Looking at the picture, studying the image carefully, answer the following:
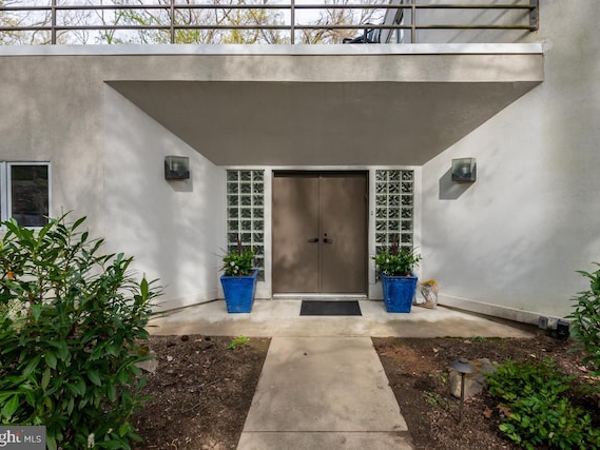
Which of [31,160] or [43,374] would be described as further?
[31,160]

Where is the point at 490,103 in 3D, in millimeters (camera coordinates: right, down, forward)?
(2497, -1584, 3771)

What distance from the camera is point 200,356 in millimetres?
3105

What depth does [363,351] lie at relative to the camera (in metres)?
3.18

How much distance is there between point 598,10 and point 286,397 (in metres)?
5.00

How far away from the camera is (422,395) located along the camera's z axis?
2.43m

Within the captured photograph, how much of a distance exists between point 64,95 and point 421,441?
5.13m

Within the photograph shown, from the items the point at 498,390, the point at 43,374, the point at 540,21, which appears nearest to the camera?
the point at 43,374

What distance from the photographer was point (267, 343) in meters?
3.43

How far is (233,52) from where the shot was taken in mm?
3624

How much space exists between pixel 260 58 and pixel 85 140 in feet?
7.86

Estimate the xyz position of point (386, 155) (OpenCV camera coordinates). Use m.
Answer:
(1.37, -1.10, 4.60)

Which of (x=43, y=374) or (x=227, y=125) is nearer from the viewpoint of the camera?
(x=43, y=374)

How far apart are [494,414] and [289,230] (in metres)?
3.61

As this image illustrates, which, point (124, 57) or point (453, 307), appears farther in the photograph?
point (453, 307)

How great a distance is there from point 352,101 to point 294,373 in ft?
10.7

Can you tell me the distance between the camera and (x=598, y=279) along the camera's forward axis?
77.3 inches

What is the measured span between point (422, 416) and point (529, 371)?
922mm

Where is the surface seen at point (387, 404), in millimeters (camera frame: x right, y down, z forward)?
(708, 1441, 2354)

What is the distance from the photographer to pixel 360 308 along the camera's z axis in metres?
4.50

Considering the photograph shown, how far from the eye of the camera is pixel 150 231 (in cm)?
419

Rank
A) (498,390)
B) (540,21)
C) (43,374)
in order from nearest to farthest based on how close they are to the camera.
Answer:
(43,374)
(498,390)
(540,21)

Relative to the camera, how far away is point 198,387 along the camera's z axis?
8.47 feet
